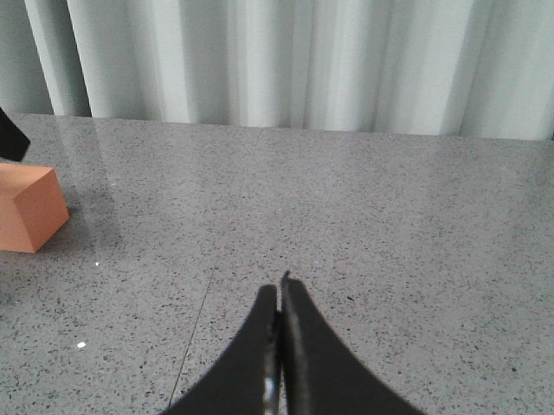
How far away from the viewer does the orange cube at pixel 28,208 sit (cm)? 39.4 centimeters.
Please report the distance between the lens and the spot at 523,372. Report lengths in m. 0.305 meters.
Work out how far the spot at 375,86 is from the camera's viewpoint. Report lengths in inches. 25.5 inches.
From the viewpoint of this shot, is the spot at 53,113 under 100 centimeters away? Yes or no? Yes.
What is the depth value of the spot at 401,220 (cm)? 46.2 centimeters.
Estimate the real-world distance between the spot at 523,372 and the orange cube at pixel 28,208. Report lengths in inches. 16.8 inches.
